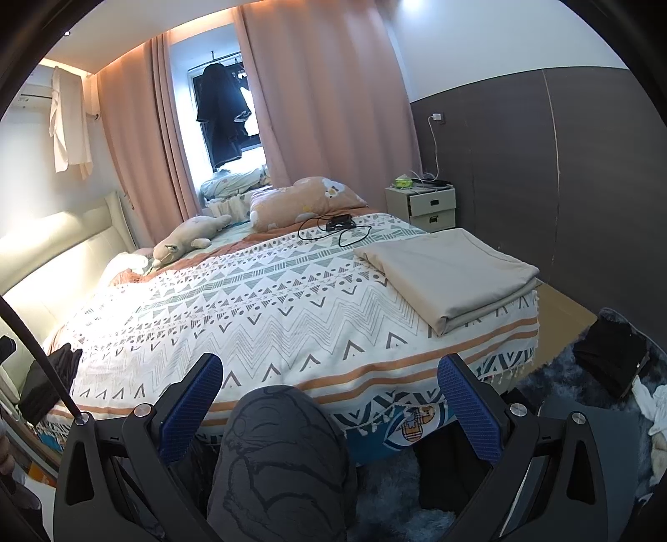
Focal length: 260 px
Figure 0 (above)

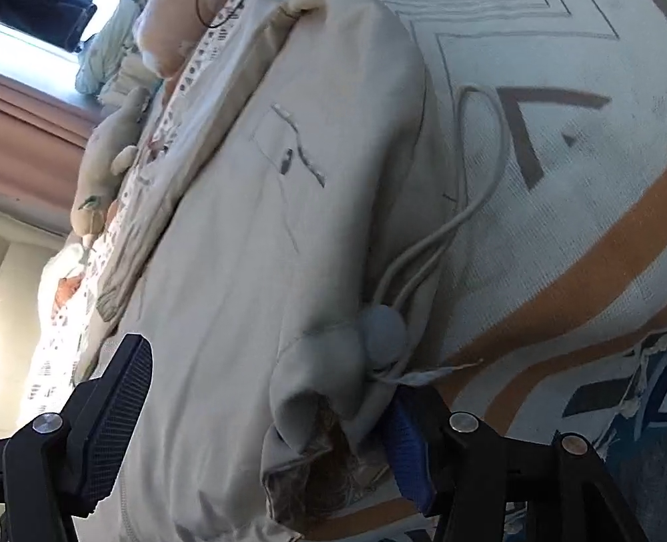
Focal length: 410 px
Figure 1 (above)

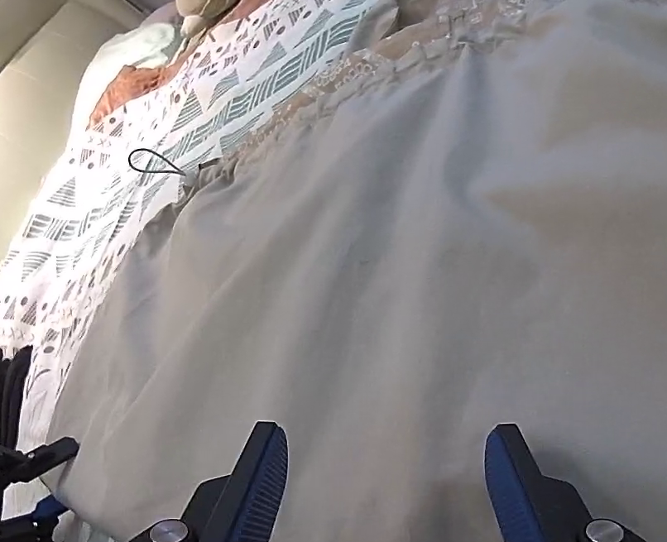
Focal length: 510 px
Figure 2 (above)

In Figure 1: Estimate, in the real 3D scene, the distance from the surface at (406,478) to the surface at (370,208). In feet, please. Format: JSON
{"estimate_ft": 0.2}

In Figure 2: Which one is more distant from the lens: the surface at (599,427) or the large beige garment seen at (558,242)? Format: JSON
{"estimate": "large beige garment seen at (558,242)"}

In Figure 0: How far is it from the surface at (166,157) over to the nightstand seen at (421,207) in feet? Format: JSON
{"estimate_ft": 6.2}

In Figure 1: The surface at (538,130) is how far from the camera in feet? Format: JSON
{"estimate_ft": 0.4}

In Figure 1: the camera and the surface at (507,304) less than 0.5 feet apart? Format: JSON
{"estimate": true}

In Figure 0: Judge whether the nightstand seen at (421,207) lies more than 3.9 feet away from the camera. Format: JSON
{"estimate": true}

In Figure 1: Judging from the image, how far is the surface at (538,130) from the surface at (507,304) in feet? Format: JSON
{"estimate_ft": 0.2}

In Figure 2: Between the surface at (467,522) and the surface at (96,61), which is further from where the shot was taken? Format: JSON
{"estimate": "surface at (96,61)"}

